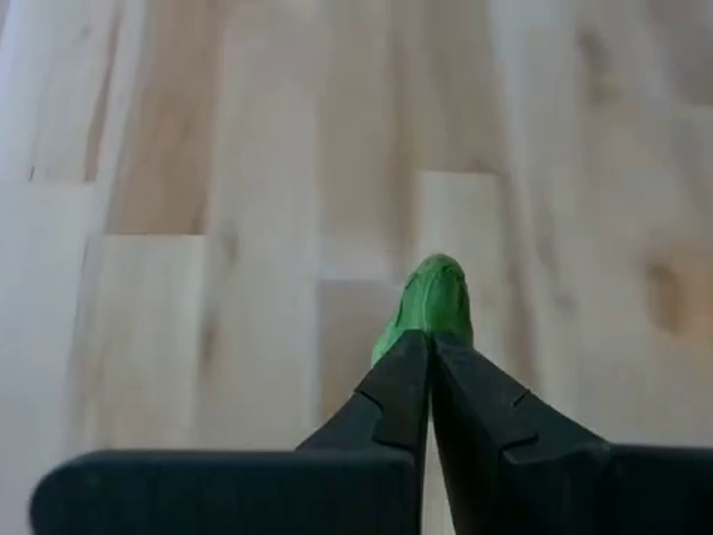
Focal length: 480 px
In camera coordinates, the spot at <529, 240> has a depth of twenty centimetres.
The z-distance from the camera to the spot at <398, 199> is twenty-one centimetres.
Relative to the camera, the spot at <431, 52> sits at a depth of twenty-three centimetres.
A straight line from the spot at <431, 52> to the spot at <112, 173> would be fifteen centimetres long.
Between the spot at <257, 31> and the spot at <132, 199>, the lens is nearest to the spot at <132, 199>.
